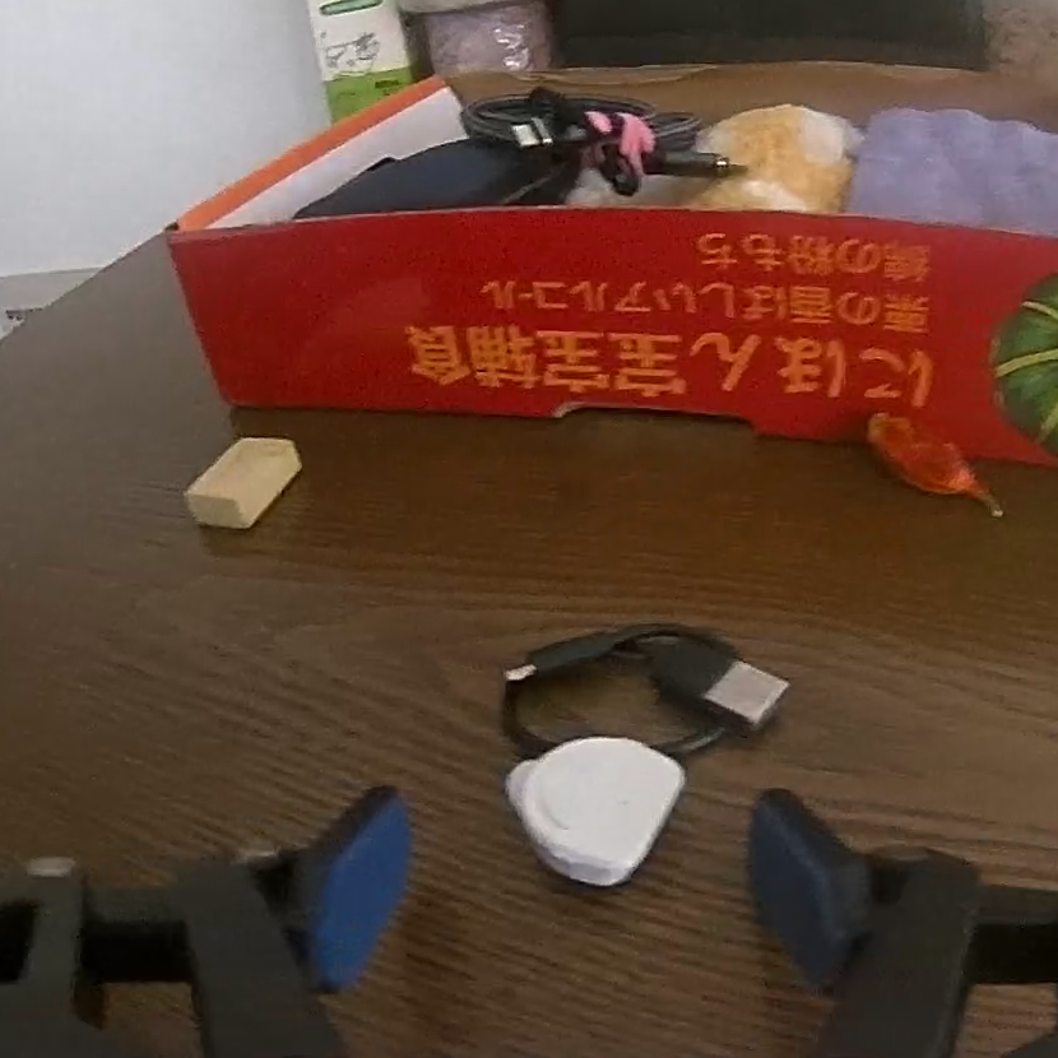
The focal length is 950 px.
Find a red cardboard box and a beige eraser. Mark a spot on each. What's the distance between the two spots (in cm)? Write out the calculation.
Red cardboard box: pixel (706, 328), depth ≈ 25.3 cm
Beige eraser: pixel (244, 483), depth ≈ 27.0 cm
Gap across the image ≈ 14.1 cm
Depth gap = 27.0 - 25.3 = 1.7 cm
Total distance = √(gap across the image² + depth gap²) = √(14.1² + 1.7²) = 14.2 cm
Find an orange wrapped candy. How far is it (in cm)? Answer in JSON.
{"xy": [931, 459], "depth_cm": 24.1}
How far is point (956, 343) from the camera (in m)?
0.232
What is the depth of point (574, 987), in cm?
15.5
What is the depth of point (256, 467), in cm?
27.6
